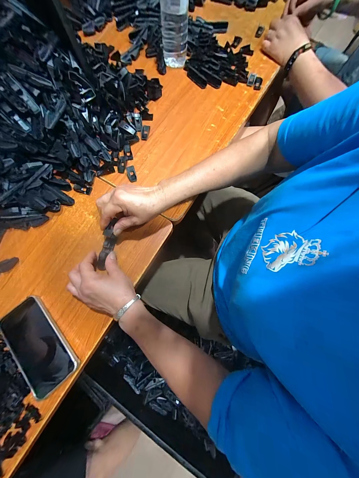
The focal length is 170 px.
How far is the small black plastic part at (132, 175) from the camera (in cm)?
39.8
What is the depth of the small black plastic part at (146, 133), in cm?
42.6
